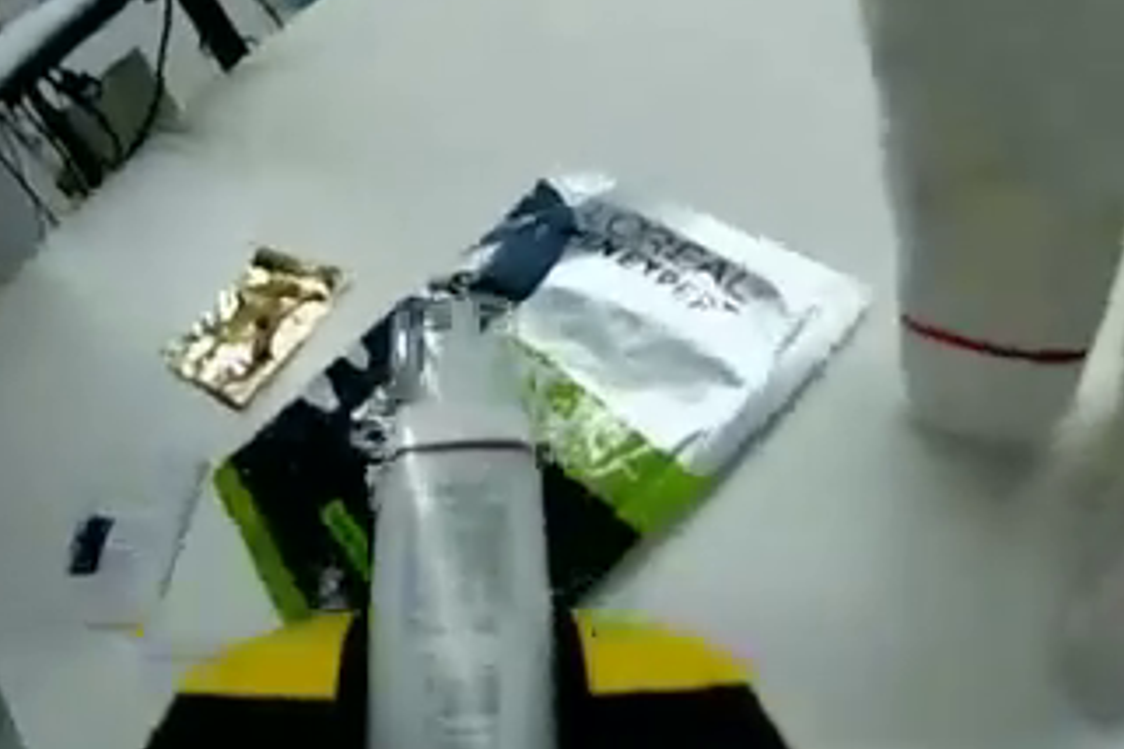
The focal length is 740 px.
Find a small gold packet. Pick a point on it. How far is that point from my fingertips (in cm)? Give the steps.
Where the fingertips would meet: at (532, 595), depth ≈ 12.8 cm
Small gold packet: at (281, 299), depth ≈ 27.1 cm
Forward = object depth − fingertip depth = 27.1 − 12.8 = 14.3 cm
Right of the fingertips ≈ -8.3 cm
Down from the fingertips ≈ -5.4 cm
Straight-line distance = √(forward² + right² + down²) = √(14.3² + (-8.3)² + (-5.4)²) = 17.4 cm
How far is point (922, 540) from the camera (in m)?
0.115
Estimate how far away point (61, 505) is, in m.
0.244
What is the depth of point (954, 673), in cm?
9.5
